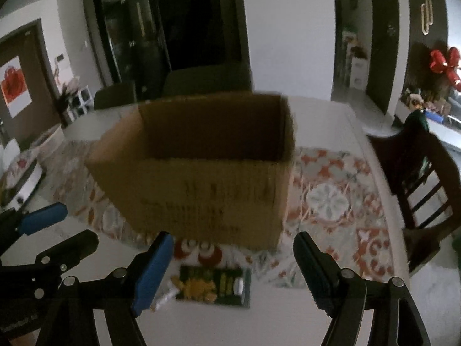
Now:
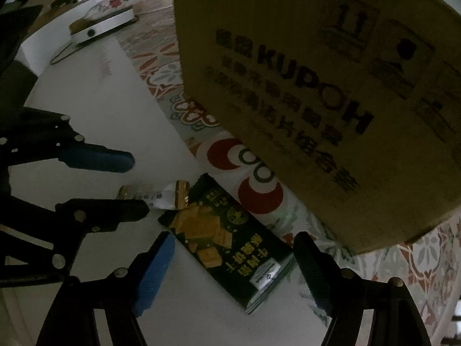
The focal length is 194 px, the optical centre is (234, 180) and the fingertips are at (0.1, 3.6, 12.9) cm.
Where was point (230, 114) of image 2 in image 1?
[169, 229]
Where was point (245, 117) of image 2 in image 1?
[177, 227]
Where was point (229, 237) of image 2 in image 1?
[212, 283]
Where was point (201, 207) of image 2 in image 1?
[190, 280]
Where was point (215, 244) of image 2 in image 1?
[208, 290]
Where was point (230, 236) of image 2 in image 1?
[211, 283]
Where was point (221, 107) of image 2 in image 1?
[162, 228]
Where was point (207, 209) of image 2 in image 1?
[194, 279]
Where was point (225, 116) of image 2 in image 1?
[166, 231]
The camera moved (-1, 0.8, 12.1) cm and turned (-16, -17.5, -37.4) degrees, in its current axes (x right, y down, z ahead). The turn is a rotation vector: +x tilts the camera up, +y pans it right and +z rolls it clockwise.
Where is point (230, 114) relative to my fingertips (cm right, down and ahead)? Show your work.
Match in image 1: (169, 229)
Lens distortion: too large to triangulate
Depth: about 14.7 cm
Right of the camera: about -0.3 cm
Down from the camera: about -5.2 cm
Offset = (right, down, depth) - fingertips = (-0.3, -5.2, 14.7) - (0.1, 3.6, 12.9) = (-0.4, -8.8, 1.8) cm
If I closed now, would that point be between the fingertips? no
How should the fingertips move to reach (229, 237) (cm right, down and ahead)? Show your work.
Match in image 1: (212, 283)
Lens distortion: too large to triangulate
Depth: about 11.5 cm
Right of the camera = (x - centre x) * depth / focal length = (229 - 234) * 11.5 / 194 = -0.3 cm
Down from the camera = (y - centre y) * depth / focal length = (237 - 180) * 11.5 / 194 = 3.4 cm
Offset = (right, down, depth) - fingertips = (-0.3, 3.4, 11.5) - (0.1, 3.6, 12.9) = (-0.4, -0.2, -1.4) cm
If I closed now, would that point be between the fingertips? yes
